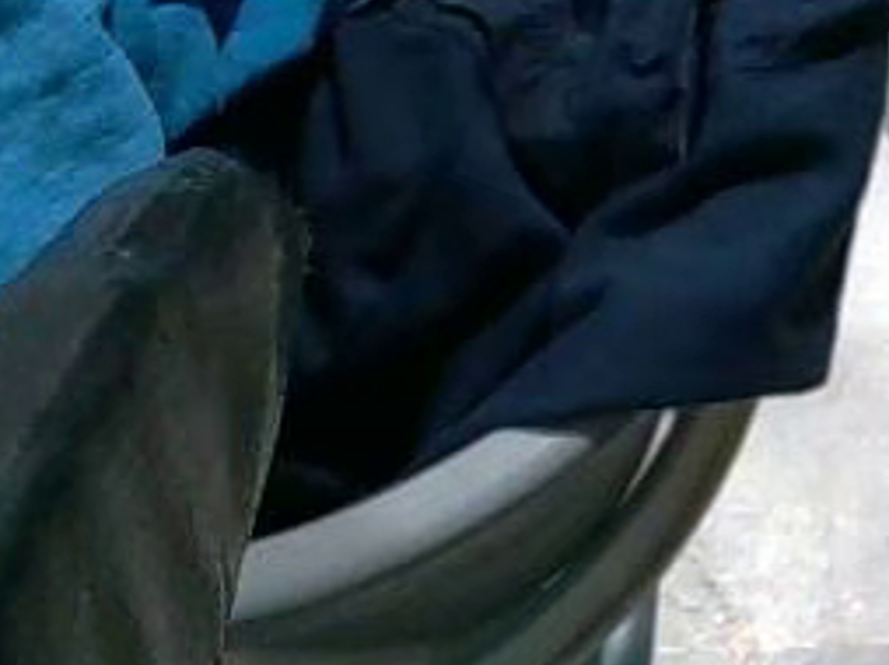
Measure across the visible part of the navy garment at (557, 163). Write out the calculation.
Real span ≈ 12.3 cm
Endpoints: (309, 101), (849, 238)
Span in pixels = √((849 − 309)² + (238 − 101)²) = 557 px
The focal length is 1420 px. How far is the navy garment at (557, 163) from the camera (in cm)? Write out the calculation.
Distance from the camera = focal length × real span ÷ span in pixels = 1420 × 12.3 ÷ 557 = 31.4 cm
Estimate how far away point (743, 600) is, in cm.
85.6
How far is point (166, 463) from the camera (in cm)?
7.6
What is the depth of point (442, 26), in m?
0.32
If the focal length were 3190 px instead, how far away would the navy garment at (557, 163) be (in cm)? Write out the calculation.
Distance from the camera = focal length × real span ÷ span in pixels = 3190 × 12.3 ÷ 557 = 70.4 cm
